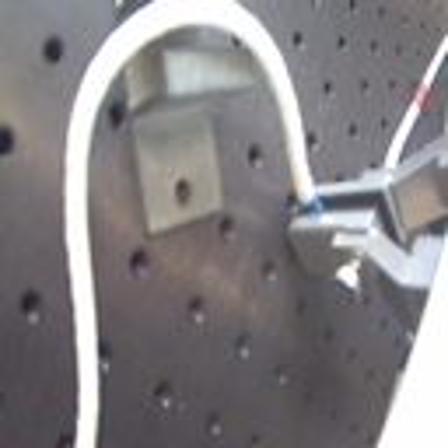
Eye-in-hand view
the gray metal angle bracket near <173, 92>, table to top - 2.7 cm
